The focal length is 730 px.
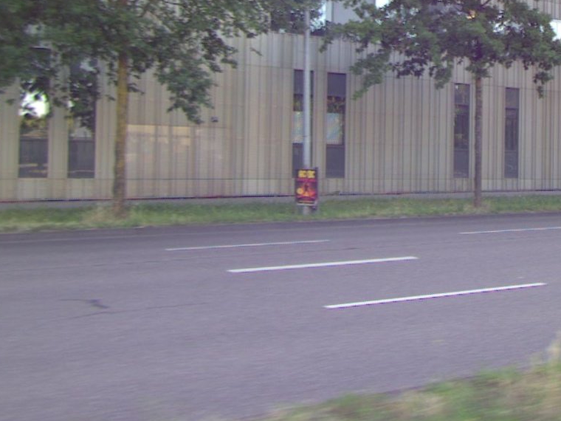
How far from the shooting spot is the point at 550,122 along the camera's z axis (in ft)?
98.8

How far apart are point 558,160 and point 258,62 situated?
1428 cm

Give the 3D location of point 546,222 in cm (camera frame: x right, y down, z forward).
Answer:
(597, 30, 1571)

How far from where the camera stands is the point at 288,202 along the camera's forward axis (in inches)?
811

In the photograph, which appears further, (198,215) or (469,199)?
(469,199)

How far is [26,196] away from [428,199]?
38.2 feet

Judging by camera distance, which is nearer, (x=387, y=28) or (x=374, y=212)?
(x=374, y=212)

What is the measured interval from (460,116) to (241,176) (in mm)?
9623

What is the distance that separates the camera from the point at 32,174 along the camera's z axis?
889 inches

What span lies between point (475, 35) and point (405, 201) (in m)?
4.97

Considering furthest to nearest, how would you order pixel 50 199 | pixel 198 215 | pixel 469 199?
pixel 469 199 → pixel 50 199 → pixel 198 215

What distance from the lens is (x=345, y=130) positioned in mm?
26424

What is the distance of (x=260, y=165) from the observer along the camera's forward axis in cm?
2521

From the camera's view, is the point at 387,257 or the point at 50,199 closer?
the point at 387,257

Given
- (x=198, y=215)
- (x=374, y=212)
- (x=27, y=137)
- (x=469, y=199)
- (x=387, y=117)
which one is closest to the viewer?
(x=198, y=215)

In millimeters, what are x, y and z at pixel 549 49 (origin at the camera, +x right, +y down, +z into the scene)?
(7622, -4367, 19517)

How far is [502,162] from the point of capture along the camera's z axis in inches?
1155

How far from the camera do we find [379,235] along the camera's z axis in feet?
43.8

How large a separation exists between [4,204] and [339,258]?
1140 cm

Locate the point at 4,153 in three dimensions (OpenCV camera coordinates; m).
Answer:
(-7.70, -1.63, 22.29)

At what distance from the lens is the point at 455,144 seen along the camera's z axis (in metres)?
28.3

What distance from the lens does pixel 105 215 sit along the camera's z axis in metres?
15.8

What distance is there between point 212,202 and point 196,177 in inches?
187
